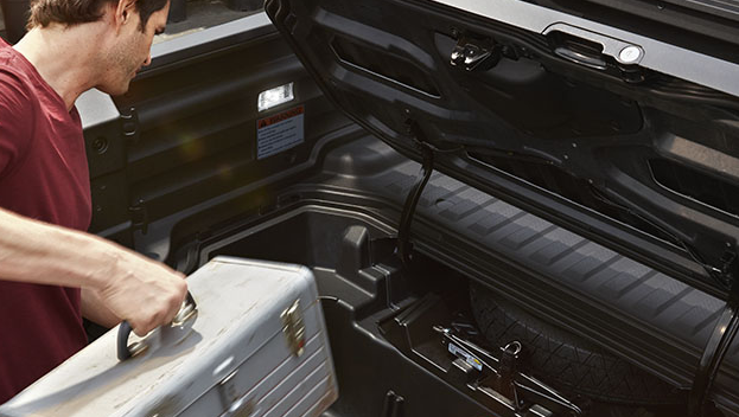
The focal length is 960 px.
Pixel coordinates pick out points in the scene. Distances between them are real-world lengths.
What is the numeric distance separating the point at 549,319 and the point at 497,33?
0.94 m

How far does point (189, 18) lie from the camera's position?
25.7ft

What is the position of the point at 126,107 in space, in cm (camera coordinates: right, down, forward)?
(-64, -27, 250)

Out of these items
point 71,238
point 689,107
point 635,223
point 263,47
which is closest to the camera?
point 71,238

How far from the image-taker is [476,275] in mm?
2791

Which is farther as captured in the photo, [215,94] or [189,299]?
[215,94]

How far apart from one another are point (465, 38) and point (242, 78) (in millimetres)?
876

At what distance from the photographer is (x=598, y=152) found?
7.28 feet

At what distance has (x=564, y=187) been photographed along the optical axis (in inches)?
99.8

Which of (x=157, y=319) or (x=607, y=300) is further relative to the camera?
(x=607, y=300)

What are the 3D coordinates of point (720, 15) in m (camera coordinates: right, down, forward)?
(1.04, -0.57, 2.92)

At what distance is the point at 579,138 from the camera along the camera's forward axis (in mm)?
2219

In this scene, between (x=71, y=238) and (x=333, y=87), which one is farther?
(x=333, y=87)

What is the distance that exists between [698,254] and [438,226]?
0.86 meters

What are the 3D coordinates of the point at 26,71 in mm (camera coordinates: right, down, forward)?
(-612, -245, 1692)

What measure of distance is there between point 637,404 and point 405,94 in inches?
41.5

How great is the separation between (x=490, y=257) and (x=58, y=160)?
4.61 feet

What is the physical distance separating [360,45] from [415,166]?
2.39ft

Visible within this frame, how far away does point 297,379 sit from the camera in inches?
74.6

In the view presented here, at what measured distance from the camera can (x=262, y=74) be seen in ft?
9.47

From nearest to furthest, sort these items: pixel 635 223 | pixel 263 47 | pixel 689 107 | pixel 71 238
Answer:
1. pixel 71 238
2. pixel 689 107
3. pixel 635 223
4. pixel 263 47

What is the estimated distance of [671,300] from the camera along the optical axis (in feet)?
8.63

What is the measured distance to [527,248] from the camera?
2.82 metres
